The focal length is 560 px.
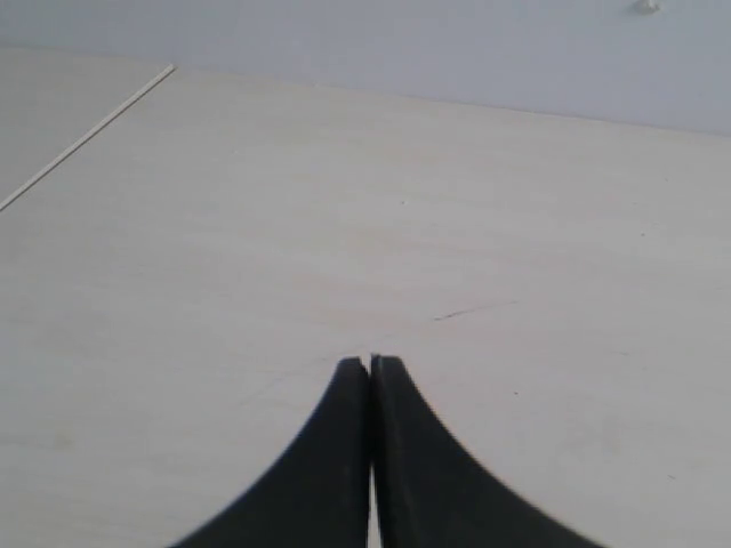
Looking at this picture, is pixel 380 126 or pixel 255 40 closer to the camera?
pixel 380 126

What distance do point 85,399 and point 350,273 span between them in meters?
0.188

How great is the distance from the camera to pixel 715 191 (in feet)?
1.756

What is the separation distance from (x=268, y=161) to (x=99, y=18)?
1.076ft

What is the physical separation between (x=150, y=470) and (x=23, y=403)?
8.9cm

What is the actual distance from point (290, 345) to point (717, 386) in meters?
0.267

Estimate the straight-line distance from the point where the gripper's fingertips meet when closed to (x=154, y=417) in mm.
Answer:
235

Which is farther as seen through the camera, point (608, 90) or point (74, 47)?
point (74, 47)

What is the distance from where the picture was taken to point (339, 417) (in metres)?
0.090

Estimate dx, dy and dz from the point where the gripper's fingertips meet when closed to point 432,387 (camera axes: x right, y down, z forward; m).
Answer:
(0.040, 0.052, 0.219)

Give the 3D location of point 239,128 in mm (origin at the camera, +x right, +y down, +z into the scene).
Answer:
(-130, -126, 589)

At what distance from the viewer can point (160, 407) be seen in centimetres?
31.9

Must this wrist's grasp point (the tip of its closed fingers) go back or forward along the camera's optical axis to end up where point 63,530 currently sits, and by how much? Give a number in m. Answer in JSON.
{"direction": "forward", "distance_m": 0.144}

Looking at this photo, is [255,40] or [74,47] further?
[74,47]

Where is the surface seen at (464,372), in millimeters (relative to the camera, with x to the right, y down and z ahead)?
(63, 77, 349)

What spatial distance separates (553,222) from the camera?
1.585ft

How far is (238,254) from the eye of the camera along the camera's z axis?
1.407ft

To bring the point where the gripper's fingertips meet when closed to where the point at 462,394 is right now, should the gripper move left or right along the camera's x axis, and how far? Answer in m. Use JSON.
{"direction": "right", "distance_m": 0.057}

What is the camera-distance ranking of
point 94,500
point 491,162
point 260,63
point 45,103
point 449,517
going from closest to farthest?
1. point 449,517
2. point 94,500
3. point 491,162
4. point 45,103
5. point 260,63

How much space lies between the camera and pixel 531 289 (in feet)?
1.356

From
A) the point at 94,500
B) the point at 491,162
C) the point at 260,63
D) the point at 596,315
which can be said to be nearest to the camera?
the point at 94,500

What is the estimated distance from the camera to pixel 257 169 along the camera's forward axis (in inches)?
20.78

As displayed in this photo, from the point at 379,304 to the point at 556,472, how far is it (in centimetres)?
15.3

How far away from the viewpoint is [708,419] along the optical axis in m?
0.331

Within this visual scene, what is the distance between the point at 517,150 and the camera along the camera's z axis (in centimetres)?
58.1

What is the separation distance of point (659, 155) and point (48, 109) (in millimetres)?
639

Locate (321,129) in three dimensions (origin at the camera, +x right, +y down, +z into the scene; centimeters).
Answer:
(-4.4, -12.6, 59.6)
